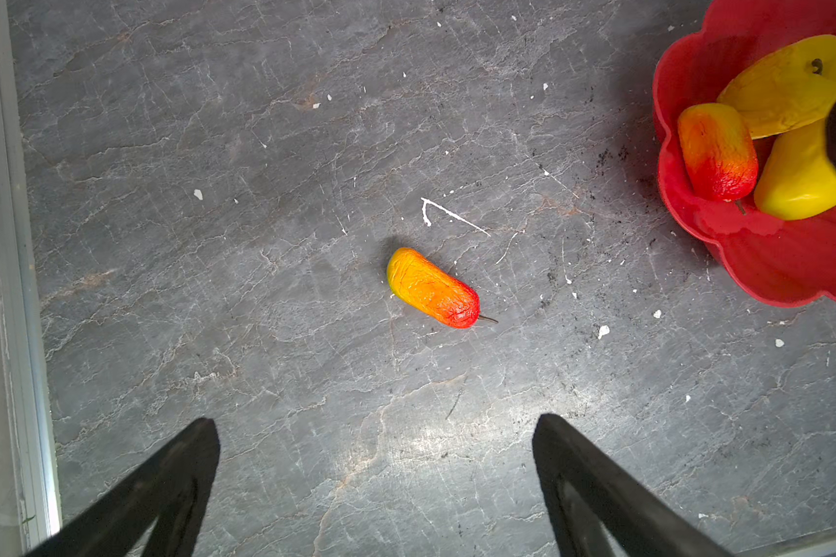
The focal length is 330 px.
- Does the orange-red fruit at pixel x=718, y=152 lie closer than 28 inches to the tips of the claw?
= Yes.
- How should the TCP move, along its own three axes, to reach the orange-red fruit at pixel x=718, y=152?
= Right 10.8 inches, up 1.5 inches, forward 8.0 inches.
